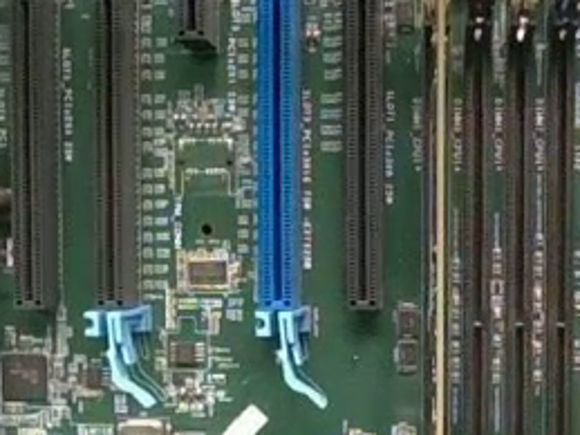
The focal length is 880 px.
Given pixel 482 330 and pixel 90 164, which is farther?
pixel 90 164

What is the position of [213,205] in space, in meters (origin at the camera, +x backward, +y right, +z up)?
(-0.228, -0.018, 0.003)

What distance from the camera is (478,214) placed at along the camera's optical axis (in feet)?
0.704

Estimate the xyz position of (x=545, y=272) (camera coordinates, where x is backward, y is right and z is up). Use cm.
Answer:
(-21.2, 6.3, -1.3)

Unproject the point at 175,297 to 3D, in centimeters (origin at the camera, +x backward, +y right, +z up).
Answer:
(-22.8, -2.8, -2.0)

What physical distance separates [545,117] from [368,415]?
8.6cm

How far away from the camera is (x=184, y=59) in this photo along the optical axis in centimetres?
23.1

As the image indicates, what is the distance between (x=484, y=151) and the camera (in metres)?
0.215

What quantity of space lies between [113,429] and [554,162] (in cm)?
13.0

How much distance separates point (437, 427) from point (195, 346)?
0.064m

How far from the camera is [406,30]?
0.727 feet

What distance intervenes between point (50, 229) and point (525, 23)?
0.126 meters

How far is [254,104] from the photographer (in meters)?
0.227

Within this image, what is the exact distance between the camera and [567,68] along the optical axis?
0.692 ft

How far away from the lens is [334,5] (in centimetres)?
22.5

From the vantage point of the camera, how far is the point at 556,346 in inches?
8.25

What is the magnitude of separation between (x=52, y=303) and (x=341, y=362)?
0.240 feet

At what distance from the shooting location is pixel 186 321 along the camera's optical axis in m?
0.227

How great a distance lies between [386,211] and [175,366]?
6.6 centimetres
